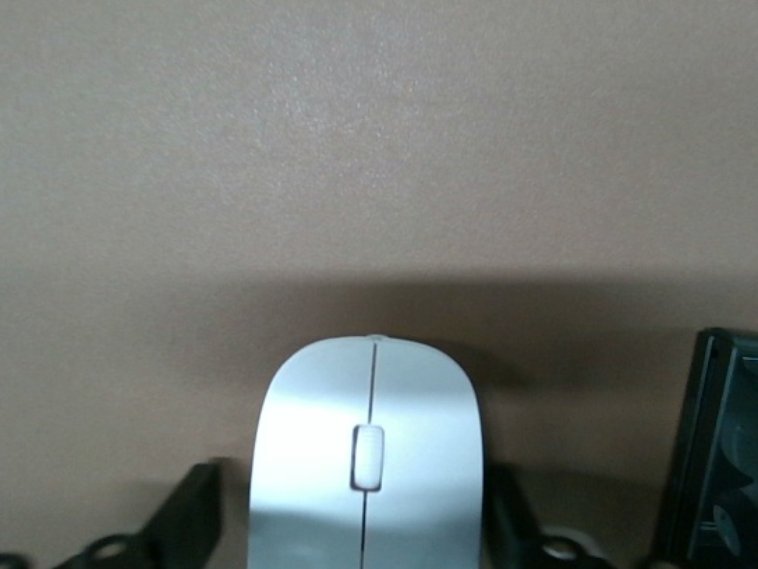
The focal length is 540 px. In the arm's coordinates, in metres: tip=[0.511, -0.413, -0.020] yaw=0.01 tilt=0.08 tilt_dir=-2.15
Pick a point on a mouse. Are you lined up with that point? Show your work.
Mouse: at (368, 460)
Spot straight below the gripper: (352, 486)
Offset right in the picture ≈ 0.008 m
Offset up in the picture ≈ 0.025 m
Picture right, in the arm's axes = (cos(yaw), sin(yaw)) = (cos(0.01), sin(0.01)) = (1.000, 0.010)
Picture up, in the arm's axes = (-sin(yaw), cos(yaw)) = (-0.010, 1.000)
Move = offset right · picture right + offset up · picture up = 0.008 · (1.000, 0.010) + 0.025 · (-0.010, 1.000) = (0.008, 0.025) m
Target = tip + move = (0.511, -0.413) + (0.008, 0.025) = (0.519, -0.388) m
Length of the move = √(0.008² + 0.025²) = 0.026 m
Lined up (within 0.02 m)? 0.026 ≥ 0.02, so no
